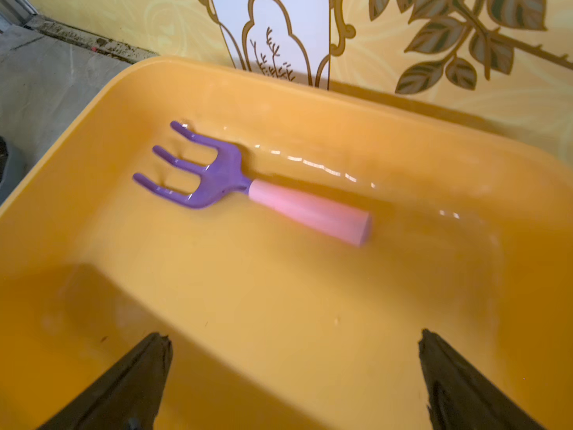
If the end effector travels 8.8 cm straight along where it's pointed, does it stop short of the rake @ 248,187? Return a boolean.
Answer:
True
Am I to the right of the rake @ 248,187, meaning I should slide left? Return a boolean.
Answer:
True
